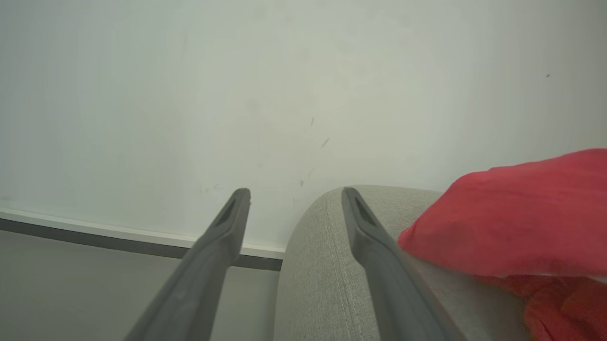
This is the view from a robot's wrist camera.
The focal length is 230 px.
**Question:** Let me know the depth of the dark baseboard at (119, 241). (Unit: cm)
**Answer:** 53.5

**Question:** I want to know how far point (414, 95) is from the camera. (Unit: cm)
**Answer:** 40.1

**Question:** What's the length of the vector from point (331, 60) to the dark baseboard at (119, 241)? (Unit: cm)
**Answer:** 61.0

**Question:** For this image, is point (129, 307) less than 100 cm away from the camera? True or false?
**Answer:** true

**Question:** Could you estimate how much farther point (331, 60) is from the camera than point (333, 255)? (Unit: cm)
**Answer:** 18.3

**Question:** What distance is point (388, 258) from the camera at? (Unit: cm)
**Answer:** 7.3

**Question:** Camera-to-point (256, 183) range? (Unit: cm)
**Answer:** 47.3

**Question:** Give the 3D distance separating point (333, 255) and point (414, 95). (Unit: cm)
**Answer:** 34.6

